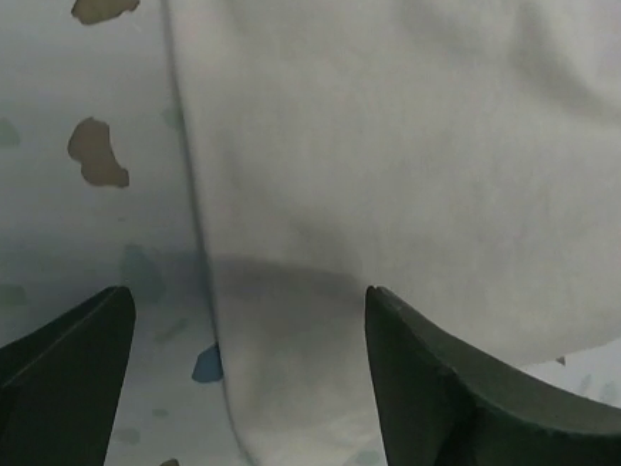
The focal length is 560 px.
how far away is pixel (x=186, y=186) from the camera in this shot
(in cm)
14.5 centimeters
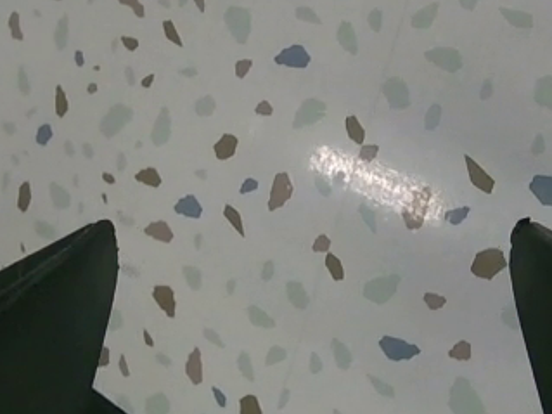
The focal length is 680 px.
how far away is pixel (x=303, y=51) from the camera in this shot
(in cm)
32.3 centimeters
